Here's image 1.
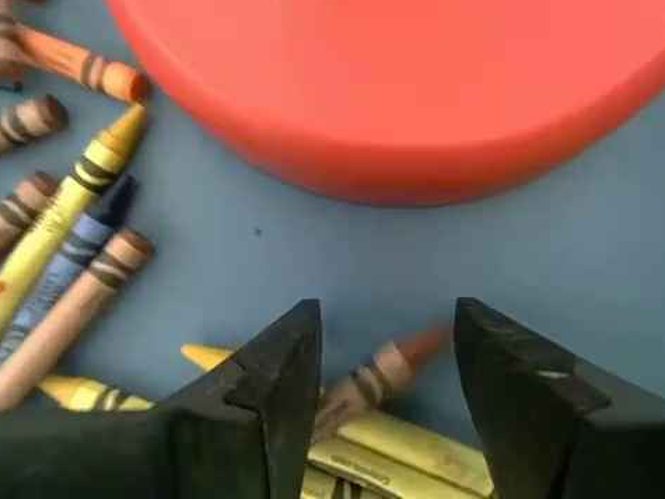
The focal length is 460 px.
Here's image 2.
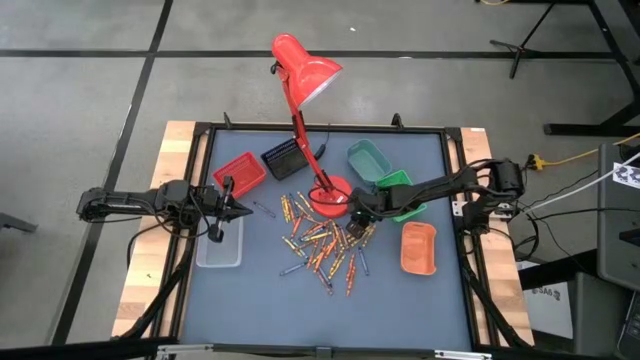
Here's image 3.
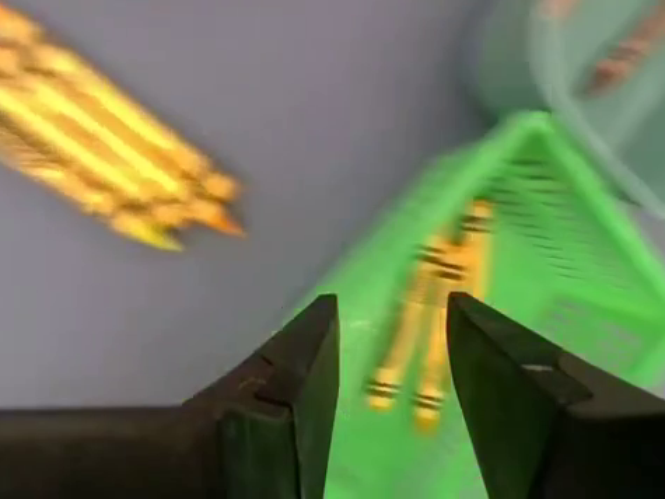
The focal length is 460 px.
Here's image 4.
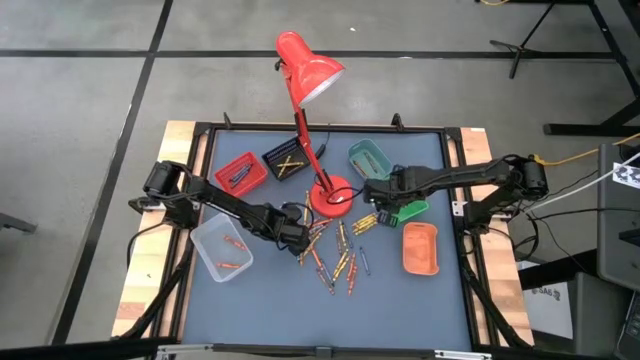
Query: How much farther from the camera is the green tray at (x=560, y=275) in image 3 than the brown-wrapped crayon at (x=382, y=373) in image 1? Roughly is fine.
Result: 10 centimetres
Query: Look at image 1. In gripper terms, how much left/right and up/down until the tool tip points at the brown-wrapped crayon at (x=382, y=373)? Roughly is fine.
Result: left by 0 centimetres / down by 1 centimetre
